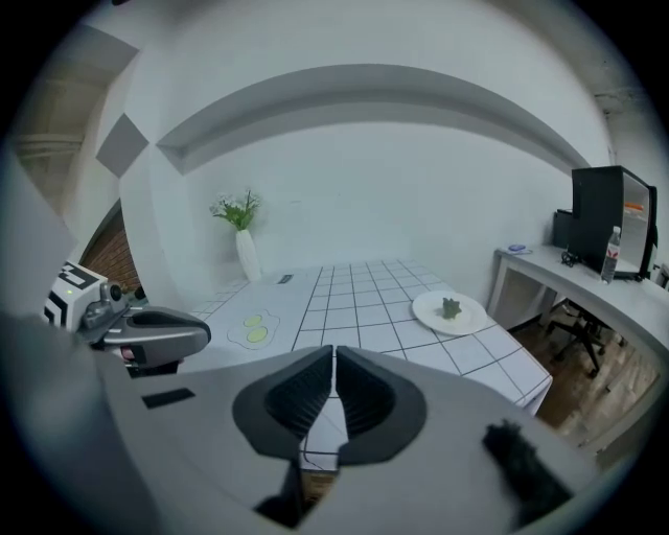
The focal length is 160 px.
Depth of the white plate located at <471, 322> from the viewer? Use cm. Tell me briefly.
Answer:
Depth: 23.5 cm.
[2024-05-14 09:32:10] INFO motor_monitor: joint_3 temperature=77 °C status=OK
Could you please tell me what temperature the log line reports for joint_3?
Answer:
77 °C
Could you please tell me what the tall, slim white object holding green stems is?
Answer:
A vase
Distance of the surface at <307, 122> from the lens? Use cm. Answer in a sentence.
Answer:
It's about 47.9 cm away.
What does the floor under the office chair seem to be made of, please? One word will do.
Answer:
Wood
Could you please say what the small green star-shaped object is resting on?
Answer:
A white plate
